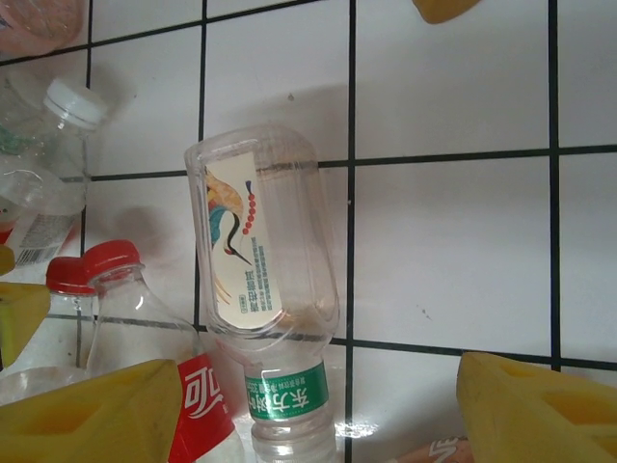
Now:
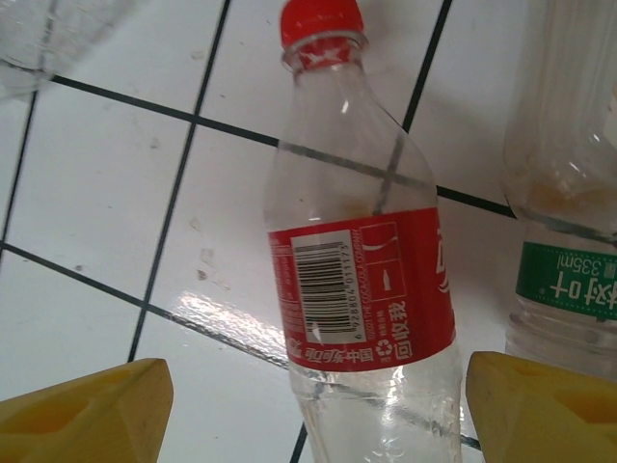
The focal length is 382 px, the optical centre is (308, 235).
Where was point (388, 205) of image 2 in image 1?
hidden
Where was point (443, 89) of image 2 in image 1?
hidden
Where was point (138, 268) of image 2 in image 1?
hidden
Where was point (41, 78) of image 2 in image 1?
out of view
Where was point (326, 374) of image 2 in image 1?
out of view
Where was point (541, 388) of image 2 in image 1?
on the gripper
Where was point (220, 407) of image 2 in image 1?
out of view
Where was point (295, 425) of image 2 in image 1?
out of view
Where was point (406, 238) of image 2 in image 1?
hidden
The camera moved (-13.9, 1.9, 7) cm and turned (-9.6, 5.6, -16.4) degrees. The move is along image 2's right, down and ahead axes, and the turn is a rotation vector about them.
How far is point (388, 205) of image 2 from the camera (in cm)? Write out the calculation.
In image 1: hidden, so can't triangulate
Depth: about 11.3 cm
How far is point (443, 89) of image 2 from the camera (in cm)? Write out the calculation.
In image 1: hidden, so can't triangulate
Depth: about 16.2 cm
